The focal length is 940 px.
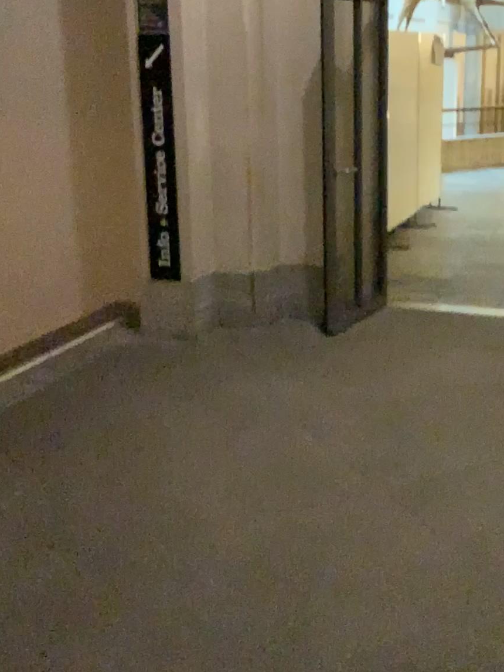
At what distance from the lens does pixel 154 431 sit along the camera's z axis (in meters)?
4.51

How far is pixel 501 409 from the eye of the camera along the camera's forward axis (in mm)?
4609

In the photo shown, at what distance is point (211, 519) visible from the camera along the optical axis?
3.66 metres

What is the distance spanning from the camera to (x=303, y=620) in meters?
3.02

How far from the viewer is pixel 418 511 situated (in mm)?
3674

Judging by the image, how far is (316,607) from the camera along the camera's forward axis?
3.08 metres

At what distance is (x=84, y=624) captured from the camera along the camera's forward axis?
306cm

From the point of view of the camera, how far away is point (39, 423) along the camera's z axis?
4654mm
